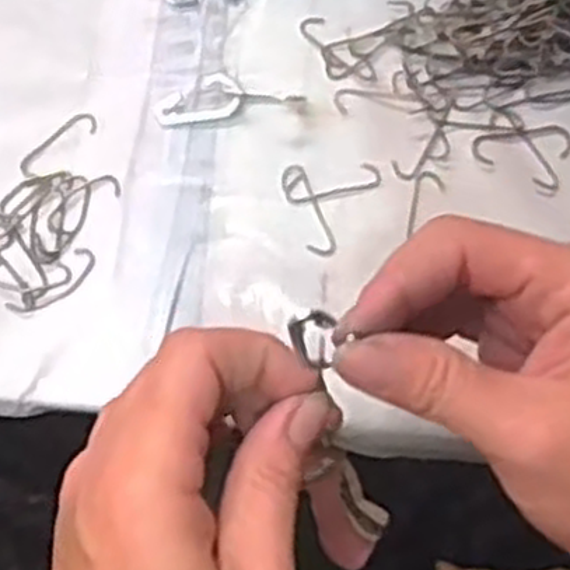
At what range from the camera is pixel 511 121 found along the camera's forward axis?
434mm

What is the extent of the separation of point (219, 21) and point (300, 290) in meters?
0.12

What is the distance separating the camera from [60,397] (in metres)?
0.41

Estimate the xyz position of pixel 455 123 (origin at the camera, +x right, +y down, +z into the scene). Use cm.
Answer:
(7.2, -6.8, 42.9)

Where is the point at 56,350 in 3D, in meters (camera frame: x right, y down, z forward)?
(-0.090, 0.026, 0.406)

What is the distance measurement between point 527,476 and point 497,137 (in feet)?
0.67

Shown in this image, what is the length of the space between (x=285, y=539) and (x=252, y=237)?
0.17 m

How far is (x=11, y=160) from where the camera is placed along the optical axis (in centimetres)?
41.6

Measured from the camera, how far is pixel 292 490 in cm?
27.8

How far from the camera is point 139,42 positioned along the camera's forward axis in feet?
1.41

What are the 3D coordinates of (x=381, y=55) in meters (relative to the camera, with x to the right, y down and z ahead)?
(0.041, -0.098, 0.433)

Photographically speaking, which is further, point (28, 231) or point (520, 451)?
point (28, 231)

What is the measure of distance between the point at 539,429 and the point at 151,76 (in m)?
0.24

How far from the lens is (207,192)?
0.42 meters

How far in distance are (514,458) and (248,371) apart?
2.81 inches

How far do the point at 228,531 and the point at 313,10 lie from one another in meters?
0.25

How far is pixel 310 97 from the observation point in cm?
43.0

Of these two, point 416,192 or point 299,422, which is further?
point 416,192

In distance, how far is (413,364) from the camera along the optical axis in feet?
0.89

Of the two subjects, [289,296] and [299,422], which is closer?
[299,422]

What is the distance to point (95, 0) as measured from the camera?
1.421 ft
